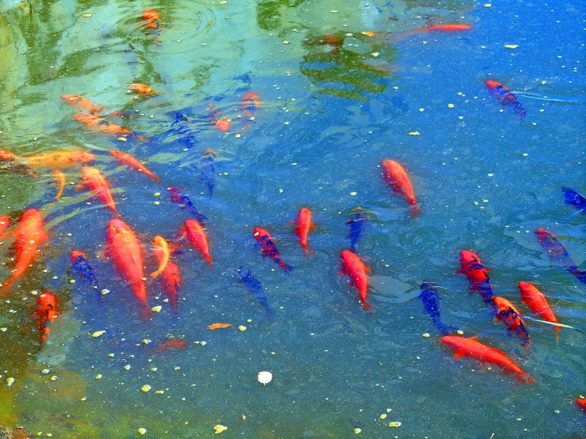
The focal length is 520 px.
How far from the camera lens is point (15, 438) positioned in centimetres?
388

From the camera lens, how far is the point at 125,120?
732 cm

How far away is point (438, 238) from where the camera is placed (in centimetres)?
546

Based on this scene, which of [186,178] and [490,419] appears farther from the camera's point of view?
[186,178]

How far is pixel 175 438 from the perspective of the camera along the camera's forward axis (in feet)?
13.0

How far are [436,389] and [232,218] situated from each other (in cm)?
283

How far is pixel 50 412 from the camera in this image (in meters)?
4.12

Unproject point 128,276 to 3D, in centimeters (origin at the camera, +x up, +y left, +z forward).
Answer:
(-58, 166, 527)

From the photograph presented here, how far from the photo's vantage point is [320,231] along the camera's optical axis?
5621mm

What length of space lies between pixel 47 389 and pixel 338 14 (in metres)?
7.81

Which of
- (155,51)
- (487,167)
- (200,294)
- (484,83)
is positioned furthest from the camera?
(155,51)

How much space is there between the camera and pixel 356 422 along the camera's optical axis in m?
4.04

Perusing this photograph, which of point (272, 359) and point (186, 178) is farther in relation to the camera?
point (186, 178)

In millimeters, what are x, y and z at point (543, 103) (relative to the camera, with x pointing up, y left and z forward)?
(1558, -3350, 6980)

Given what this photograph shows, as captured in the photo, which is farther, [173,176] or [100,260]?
[173,176]

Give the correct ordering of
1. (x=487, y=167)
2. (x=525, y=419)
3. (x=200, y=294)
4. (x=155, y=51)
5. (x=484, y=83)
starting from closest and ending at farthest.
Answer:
(x=525, y=419) → (x=200, y=294) → (x=487, y=167) → (x=484, y=83) → (x=155, y=51)

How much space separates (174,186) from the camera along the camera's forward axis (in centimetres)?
632

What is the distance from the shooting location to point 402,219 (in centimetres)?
570

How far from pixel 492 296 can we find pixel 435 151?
2.24 meters

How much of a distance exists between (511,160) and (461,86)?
1656 mm

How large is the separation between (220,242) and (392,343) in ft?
6.93

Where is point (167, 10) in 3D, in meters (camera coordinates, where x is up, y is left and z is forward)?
(4.04, 2.42, 10.04)

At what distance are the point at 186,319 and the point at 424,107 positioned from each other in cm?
432
